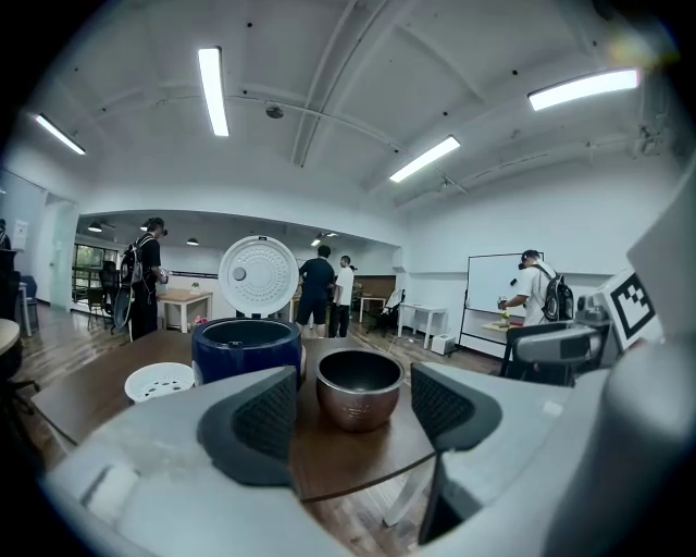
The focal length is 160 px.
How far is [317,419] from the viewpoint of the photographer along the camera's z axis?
33.2cm

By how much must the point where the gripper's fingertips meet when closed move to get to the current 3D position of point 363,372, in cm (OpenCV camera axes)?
(2.1, 21.7, 35.8)

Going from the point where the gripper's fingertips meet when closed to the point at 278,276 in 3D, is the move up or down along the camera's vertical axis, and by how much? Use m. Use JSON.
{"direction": "up", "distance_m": 0.079}

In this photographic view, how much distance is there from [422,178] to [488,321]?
2845mm

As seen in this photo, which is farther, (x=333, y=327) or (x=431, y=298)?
(x=431, y=298)

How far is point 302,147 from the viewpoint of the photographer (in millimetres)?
2271

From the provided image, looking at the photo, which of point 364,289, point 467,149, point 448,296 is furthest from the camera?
point 364,289

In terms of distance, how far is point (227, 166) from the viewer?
7.074 ft

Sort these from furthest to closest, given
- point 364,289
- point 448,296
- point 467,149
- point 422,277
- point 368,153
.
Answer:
point 364,289
point 422,277
point 448,296
point 368,153
point 467,149

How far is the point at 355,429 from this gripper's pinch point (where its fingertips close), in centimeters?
31.8

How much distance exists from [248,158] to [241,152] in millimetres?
184

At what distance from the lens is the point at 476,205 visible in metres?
2.374

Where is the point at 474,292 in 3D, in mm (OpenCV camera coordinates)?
(1965, 122, 2334)

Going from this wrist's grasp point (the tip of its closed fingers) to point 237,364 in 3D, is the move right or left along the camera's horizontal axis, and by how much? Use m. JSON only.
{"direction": "left", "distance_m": 0.224}

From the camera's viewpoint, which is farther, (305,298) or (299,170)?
(299,170)

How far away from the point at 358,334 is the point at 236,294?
10.096 feet

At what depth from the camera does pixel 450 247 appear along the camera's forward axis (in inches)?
112.83

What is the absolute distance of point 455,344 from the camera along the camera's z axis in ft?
8.592

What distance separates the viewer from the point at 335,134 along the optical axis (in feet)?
6.649

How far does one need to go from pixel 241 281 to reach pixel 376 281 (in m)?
4.538

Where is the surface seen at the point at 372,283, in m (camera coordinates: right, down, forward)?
(0.561, -0.035, 5.051)

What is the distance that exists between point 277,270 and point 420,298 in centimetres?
349.3

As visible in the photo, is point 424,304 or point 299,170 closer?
point 299,170

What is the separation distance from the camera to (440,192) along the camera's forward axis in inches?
106.80

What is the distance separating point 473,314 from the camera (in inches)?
94.72

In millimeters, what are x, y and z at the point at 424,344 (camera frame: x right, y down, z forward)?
(1263, 1077, 2728)

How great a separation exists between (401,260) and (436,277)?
3.149ft
